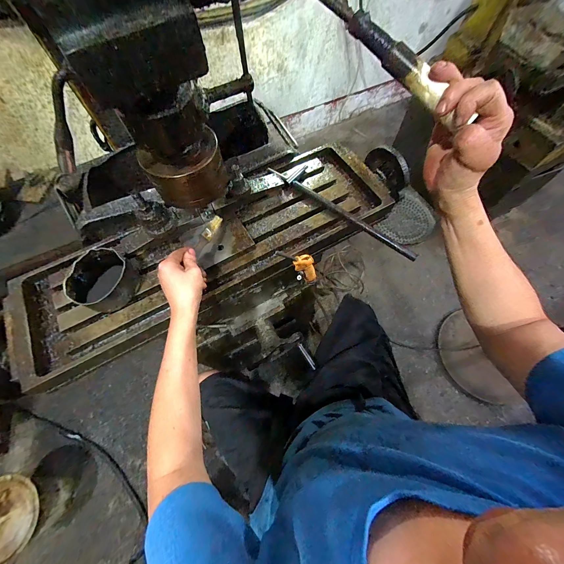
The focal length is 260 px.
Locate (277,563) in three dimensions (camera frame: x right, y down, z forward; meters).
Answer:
(-0.003, 0.229, 0.212)

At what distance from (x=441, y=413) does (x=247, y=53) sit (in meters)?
2.070

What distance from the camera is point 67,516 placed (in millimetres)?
1063

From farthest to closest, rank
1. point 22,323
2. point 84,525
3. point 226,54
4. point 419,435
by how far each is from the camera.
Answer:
point 226,54
point 84,525
point 22,323
point 419,435

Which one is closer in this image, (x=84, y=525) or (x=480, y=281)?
(x=480, y=281)

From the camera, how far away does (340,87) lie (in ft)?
5.738

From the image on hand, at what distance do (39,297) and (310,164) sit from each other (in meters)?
0.668

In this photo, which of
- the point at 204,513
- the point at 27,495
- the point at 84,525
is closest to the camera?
the point at 204,513

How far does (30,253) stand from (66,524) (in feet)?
3.764

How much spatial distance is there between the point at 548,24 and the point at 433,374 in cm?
140.1

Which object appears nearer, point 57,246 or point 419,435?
point 419,435

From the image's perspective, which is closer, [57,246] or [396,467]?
[396,467]

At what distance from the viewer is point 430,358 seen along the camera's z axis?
1315mm

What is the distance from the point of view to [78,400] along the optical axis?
1.236 metres

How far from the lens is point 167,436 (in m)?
0.308

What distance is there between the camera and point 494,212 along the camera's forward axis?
178.6 centimetres

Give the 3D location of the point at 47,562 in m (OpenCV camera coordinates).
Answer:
(-0.913, 1.095, 1.014)

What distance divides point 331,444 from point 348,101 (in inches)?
85.71

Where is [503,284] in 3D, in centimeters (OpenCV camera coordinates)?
(27.0, 0.3, 31.8)

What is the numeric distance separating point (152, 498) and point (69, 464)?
4.591 ft

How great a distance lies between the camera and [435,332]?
1.330 meters

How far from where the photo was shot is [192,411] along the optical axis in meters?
0.346

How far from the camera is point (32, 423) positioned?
3.990 ft
